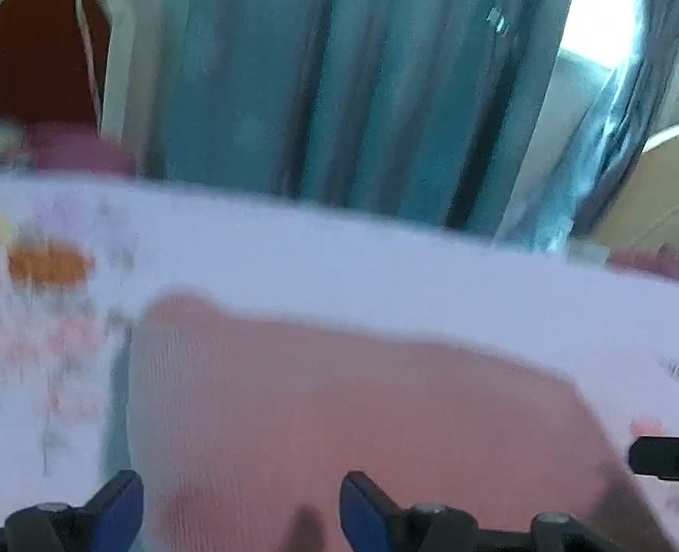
- the spot at pixel (x=513, y=35) distance from viewpoint: 4 feet
- camera-to-spot at pixel (x=233, y=134) distance: 4 feet
- farther from lens, the spot at pixel (x=49, y=127) or the spot at pixel (x=500, y=341): the spot at pixel (x=49, y=127)
- further back: the spot at pixel (x=12, y=423) or the spot at pixel (x=309, y=86): the spot at pixel (x=309, y=86)
- the spot at pixel (x=428, y=93) distance from viewpoint: 4 feet
- true distance the spot at pixel (x=500, y=341) to the spot at pixel (x=12, y=423): 1 foot
- the spot at pixel (x=233, y=134) distance from the spot at pixel (x=513, y=35): 2 feet
